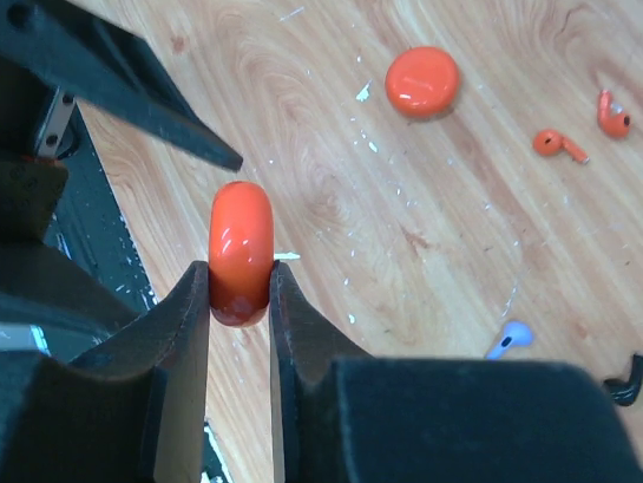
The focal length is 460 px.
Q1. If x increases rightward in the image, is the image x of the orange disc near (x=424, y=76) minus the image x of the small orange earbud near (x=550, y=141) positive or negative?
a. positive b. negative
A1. b

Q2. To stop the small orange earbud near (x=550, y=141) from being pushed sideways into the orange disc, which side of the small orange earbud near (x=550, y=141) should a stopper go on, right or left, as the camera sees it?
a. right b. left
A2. b

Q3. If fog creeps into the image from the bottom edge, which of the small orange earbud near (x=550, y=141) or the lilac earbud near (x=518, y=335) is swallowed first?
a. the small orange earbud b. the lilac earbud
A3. b

